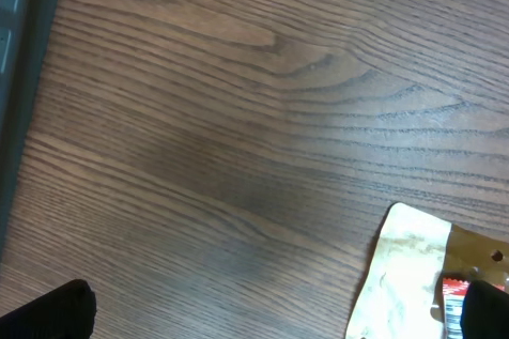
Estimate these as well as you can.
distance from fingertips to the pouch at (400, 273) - 17.8 cm.
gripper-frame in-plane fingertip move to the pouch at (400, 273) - 9.0 cm to the right / 9.6 cm down.
